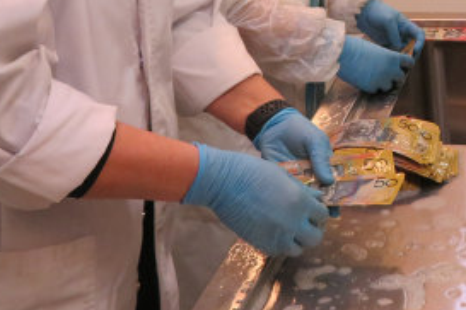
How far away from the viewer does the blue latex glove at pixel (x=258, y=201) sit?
1.813 metres

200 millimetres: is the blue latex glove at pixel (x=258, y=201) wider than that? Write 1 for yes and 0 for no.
0

